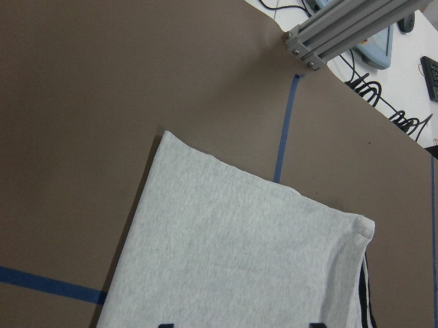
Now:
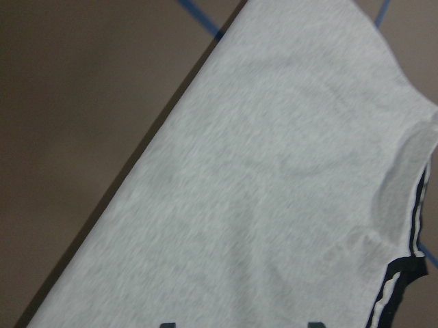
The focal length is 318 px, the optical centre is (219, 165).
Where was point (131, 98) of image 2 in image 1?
out of view
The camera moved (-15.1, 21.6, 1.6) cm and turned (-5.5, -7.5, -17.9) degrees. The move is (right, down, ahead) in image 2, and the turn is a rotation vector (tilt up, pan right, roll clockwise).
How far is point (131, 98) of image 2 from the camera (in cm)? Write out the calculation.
Same point in image 1: out of view, so can't triangulate
Estimated depth ≈ 22.1 cm
